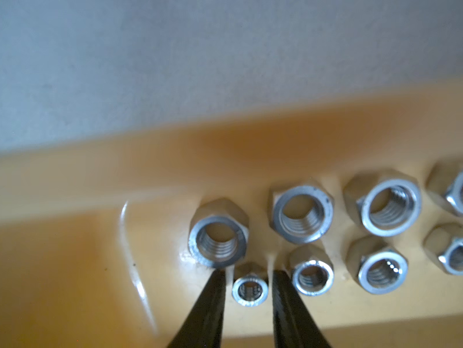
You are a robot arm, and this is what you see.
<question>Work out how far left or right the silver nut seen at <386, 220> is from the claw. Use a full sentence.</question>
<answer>The lateral move that lines the hand up with the silver nut seen at <386, 220> is 58 millimeters right.</answer>
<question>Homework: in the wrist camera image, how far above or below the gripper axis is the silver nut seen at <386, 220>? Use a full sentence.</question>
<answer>The up/down offset of the silver nut seen at <386, 220> from the tool axis, in the gripper's own frame, is 34 millimeters up.</answer>
